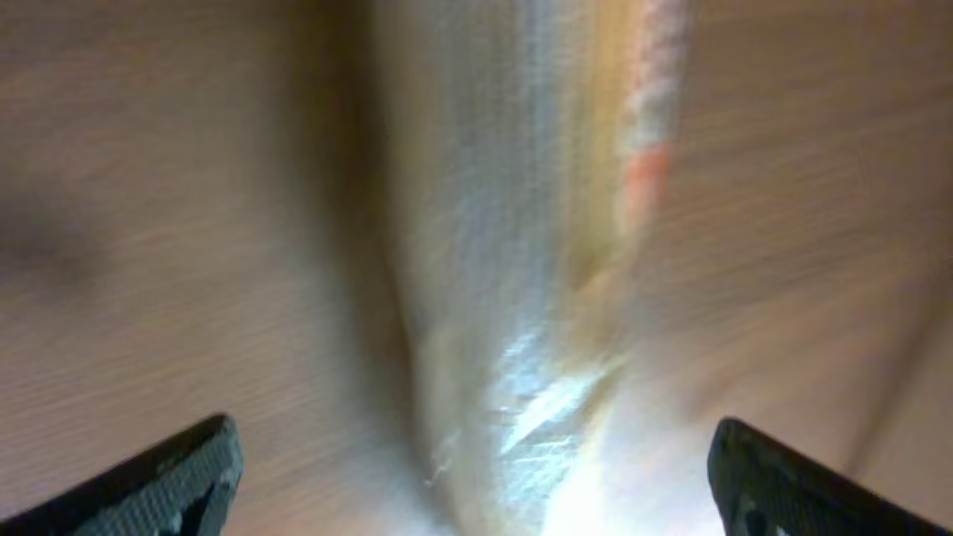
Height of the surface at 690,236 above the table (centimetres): 0.0
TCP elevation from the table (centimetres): 5.8
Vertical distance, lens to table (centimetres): 11.8
